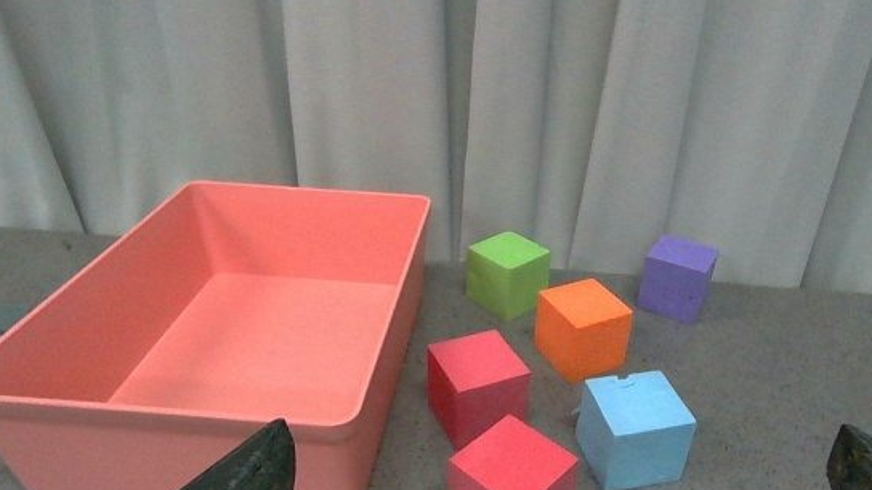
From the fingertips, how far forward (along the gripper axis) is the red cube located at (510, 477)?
21.2 centimetres
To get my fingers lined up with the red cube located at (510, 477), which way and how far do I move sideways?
0.2 centimetres left
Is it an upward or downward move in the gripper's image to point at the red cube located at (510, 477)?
Down
